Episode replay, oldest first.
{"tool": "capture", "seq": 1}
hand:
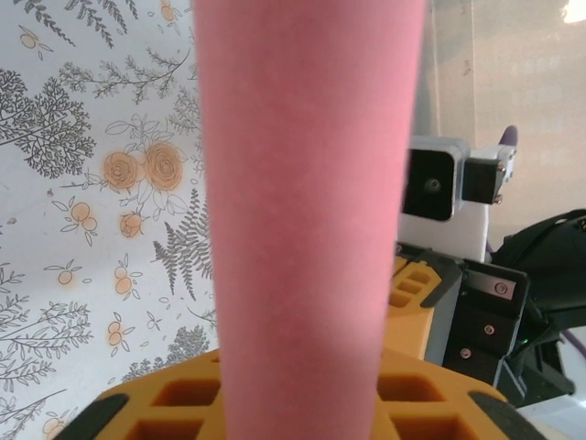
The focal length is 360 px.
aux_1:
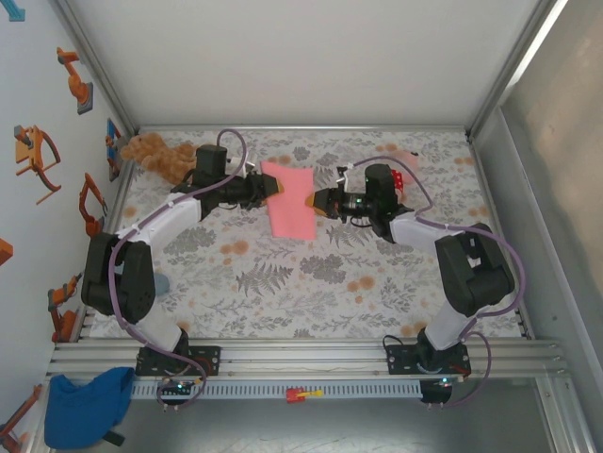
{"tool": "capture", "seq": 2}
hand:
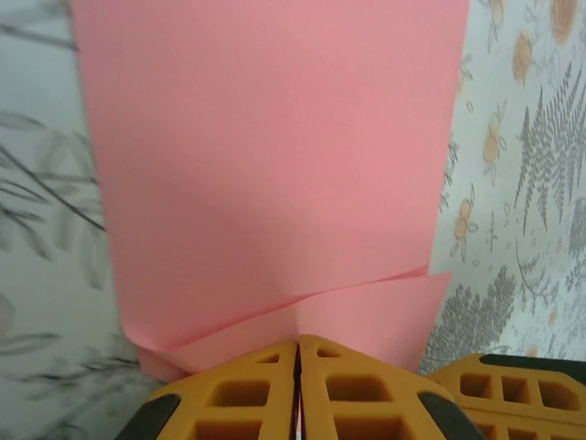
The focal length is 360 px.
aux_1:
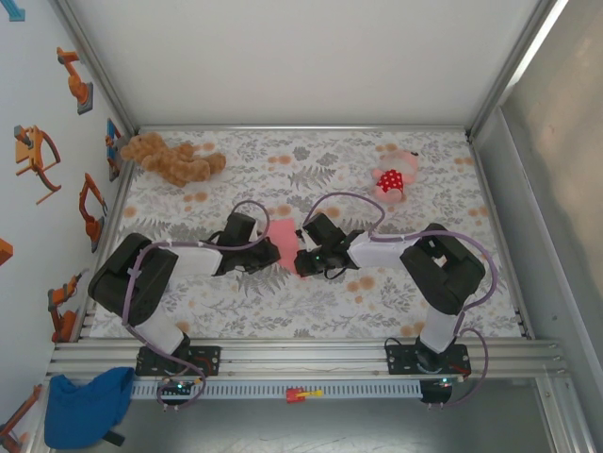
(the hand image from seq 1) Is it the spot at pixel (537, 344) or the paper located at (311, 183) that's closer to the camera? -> the paper located at (311, 183)
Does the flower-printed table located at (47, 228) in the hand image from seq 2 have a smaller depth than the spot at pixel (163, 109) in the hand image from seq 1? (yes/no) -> yes
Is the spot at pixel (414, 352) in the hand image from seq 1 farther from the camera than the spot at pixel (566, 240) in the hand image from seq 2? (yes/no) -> no
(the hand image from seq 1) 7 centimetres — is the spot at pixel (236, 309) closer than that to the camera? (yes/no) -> yes
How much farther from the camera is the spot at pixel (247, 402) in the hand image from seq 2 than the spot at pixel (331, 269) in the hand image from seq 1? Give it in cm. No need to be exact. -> 3 centimetres
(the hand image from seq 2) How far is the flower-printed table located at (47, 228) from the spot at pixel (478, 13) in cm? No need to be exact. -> around 15 centimetres
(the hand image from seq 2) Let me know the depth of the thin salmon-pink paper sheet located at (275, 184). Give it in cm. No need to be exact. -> around 8 centimetres
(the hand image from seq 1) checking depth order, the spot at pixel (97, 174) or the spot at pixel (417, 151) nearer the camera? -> the spot at pixel (417, 151)
